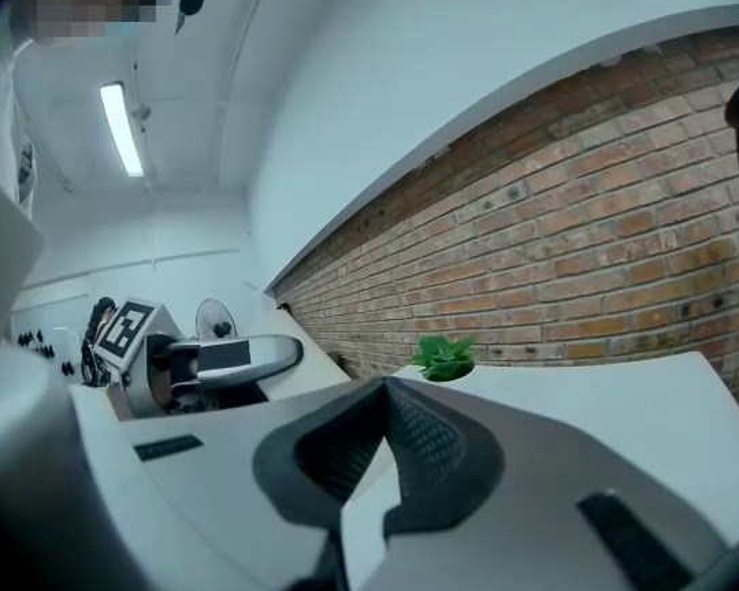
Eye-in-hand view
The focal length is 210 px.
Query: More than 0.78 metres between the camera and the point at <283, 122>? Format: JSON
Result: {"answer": true}
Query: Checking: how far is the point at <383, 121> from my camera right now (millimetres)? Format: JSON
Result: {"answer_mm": 603}
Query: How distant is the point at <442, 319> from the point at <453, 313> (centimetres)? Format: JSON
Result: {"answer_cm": 5.8}
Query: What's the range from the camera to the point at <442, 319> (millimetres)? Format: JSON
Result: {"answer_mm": 771}
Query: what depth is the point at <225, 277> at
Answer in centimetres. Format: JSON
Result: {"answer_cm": 269.0}
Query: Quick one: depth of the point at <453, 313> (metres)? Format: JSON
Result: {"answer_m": 0.726}
